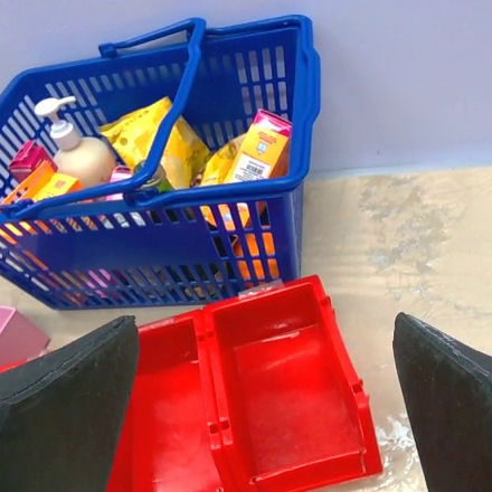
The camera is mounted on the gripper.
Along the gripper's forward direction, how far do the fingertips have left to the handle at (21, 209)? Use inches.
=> 7.8in more.
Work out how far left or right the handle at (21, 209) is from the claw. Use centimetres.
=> 21.1cm left, approximately.
